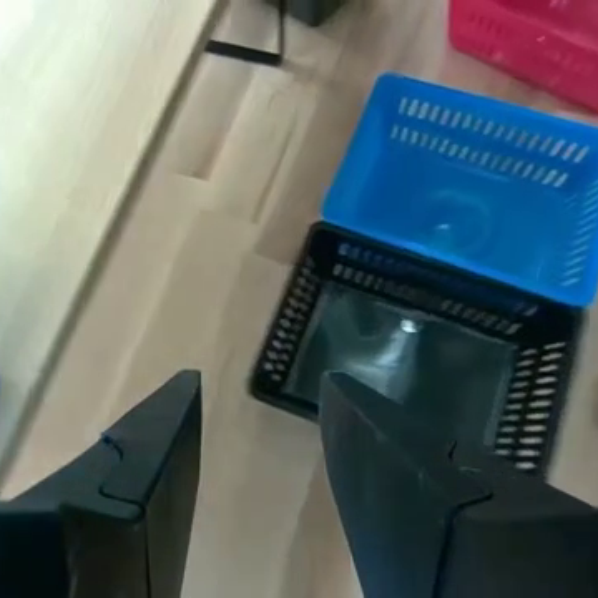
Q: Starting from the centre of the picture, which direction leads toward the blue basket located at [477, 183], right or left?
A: right
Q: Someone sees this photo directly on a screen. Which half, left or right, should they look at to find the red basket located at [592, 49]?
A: right
